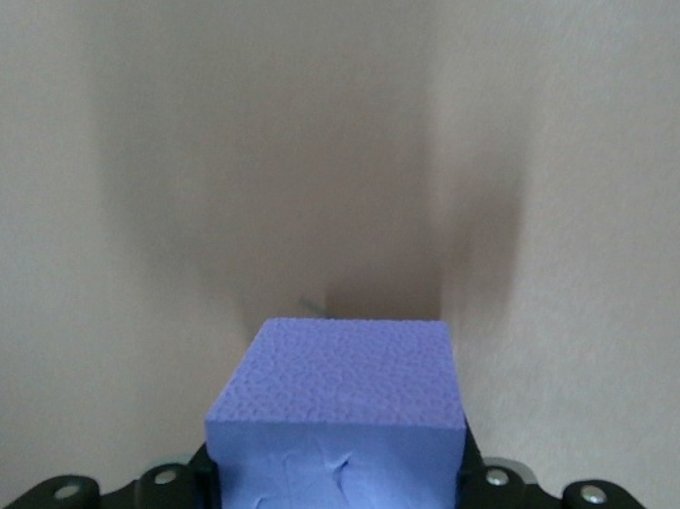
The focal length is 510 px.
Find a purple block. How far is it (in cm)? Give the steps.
Position in the image: (336, 426)
Opposite edges: (208, 442), (463, 442)
Apparent size = 463 - 208 = 255 px
Physical size ≈ 5.7 cm
Depth = focal length * physical size / apparent size = 510 * 5.7 / 255 = 11.4 cm
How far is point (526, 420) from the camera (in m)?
0.185
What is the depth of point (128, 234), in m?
0.187
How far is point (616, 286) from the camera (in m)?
0.171
